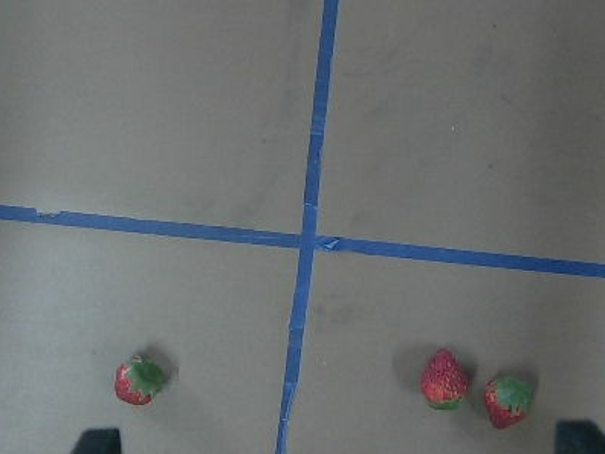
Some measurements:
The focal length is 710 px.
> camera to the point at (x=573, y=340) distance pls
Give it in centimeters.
~52.4 centimeters.
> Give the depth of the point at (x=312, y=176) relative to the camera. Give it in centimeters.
~49.7 centimeters.
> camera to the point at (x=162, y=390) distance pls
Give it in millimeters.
~509 millimeters.
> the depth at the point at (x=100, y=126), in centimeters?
~48.4 centimeters.
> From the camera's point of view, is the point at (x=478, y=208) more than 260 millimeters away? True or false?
True.
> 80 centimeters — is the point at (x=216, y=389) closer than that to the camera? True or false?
True.
